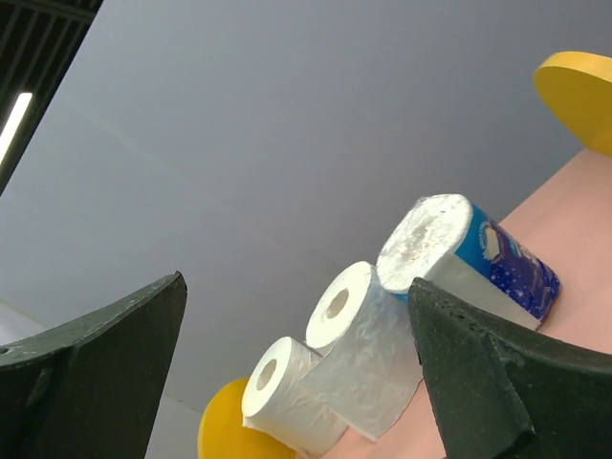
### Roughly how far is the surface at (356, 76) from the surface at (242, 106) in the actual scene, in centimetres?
17.1 centimeters.

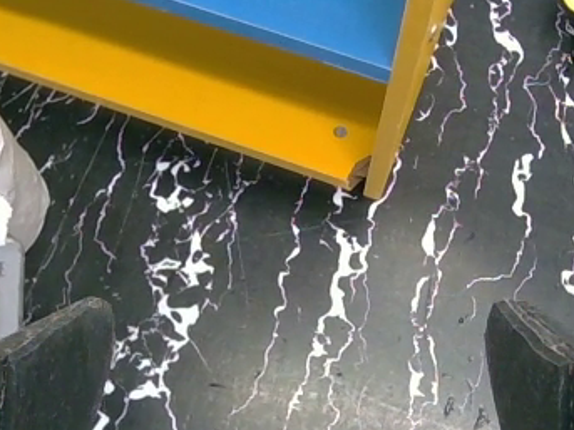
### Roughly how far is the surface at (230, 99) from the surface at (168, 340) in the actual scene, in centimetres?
17.7 centimeters.

